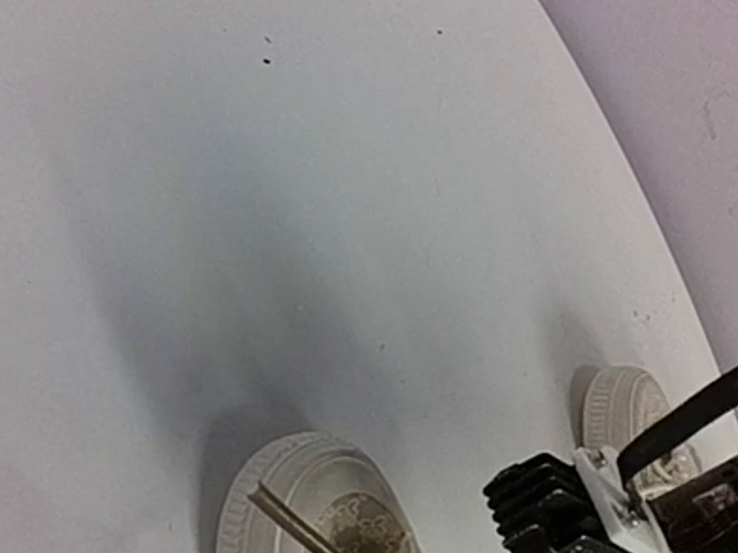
Judging by eye, the point at (623, 219) is 26.3 inches from the camera.
In this image, the depth of the point at (78, 304) is roughly 11.4 inches.
From the lens, the point at (140, 463) is about 11.0 inches away.
The camera depth at the point at (576, 161) is 25.4 inches.
Given the point at (148, 331) and the point at (406, 99), the farther one from the lens is the point at (406, 99).
From the lens, the point at (267, 333) is about 13.8 inches away.
The distance of the point at (576, 161) from the point at (623, 219) is about 3.5 inches.
